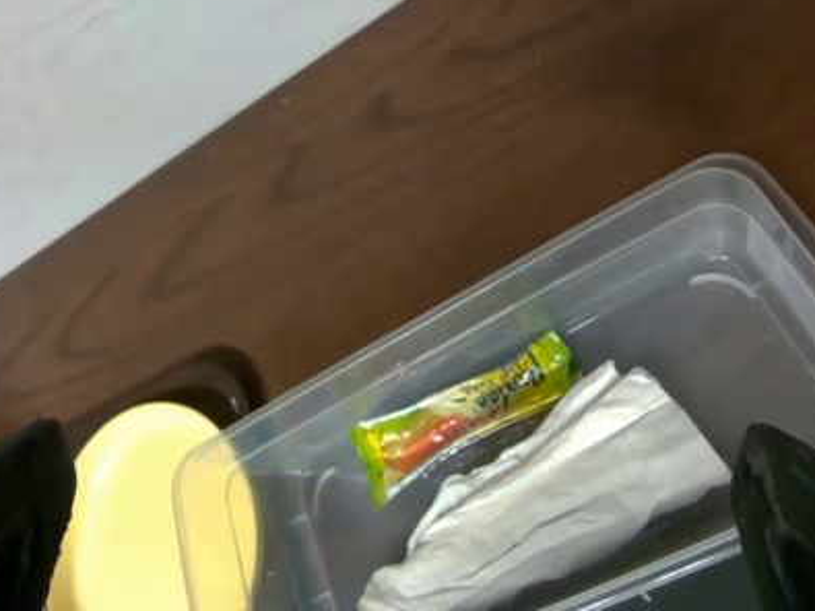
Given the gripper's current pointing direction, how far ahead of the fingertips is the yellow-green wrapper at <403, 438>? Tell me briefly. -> Looking down the gripper's axis, the fingertips are behind the yellow-green wrapper at <403, 438> by 0.213m.
